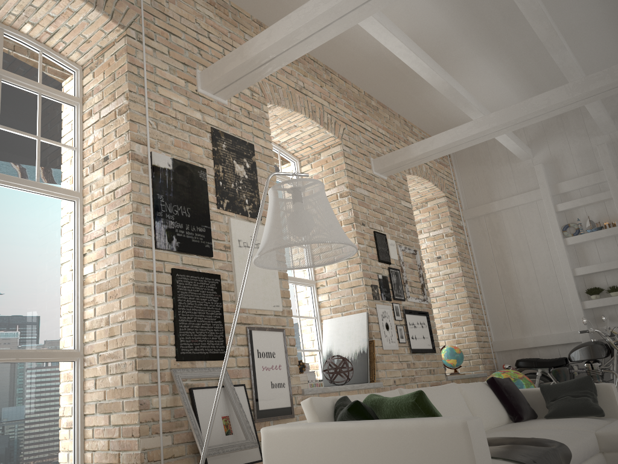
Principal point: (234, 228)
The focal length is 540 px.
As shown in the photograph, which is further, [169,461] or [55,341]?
[55,341]

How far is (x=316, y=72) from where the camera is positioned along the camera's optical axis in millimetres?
6665

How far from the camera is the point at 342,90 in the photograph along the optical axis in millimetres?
7065

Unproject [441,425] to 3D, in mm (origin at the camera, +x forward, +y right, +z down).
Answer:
(2157, 828, 787)

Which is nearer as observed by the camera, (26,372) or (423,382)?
(26,372)

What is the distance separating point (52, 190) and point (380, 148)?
191 inches

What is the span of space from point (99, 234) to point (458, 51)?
5.28 metres

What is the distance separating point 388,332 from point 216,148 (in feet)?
10.1

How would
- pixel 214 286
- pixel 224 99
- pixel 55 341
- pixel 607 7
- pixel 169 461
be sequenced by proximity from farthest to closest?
pixel 607 7
pixel 224 99
pixel 214 286
pixel 55 341
pixel 169 461

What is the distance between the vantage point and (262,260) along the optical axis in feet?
7.94

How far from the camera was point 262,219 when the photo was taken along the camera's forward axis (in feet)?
16.5

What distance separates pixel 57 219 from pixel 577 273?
7.50 m

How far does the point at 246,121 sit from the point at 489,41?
3.63 meters

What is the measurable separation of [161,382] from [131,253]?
0.91 m

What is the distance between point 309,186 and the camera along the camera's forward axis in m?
2.28

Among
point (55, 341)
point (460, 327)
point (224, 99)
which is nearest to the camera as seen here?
point (55, 341)

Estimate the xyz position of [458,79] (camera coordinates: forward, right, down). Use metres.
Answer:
(7.52, 3.12, -2.09)

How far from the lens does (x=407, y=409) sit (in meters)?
2.38

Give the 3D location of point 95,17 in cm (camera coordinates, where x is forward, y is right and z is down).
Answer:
(424, -110, -166)

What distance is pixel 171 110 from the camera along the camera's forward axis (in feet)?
14.7

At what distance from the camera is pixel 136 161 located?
4.06 metres

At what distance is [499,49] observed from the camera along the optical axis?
6910 mm

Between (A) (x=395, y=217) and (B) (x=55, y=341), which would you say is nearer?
(B) (x=55, y=341)
